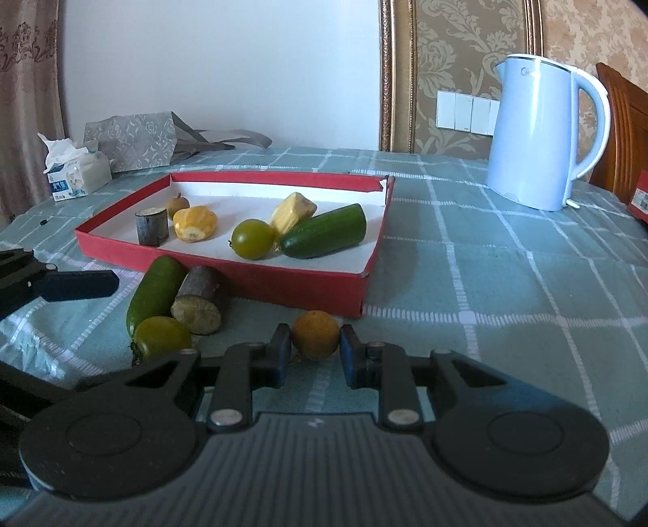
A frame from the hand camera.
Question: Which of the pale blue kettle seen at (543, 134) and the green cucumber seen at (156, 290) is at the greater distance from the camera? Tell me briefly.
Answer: The pale blue kettle lies farther out.

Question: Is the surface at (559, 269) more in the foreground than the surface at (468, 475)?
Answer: No.

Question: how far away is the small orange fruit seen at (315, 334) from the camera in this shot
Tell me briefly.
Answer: 0.136m, roughly.

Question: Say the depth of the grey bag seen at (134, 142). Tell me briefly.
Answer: The depth is 0.538m.

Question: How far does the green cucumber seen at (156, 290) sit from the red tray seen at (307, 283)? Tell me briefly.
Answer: Somewhere around 0.103m.

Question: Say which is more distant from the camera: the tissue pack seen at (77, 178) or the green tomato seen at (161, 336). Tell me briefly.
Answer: The tissue pack.

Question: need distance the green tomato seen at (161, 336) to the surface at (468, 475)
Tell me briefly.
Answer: Straight line: 0.158m.

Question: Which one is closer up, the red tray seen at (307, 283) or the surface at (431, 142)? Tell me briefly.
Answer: The red tray seen at (307, 283), I think.

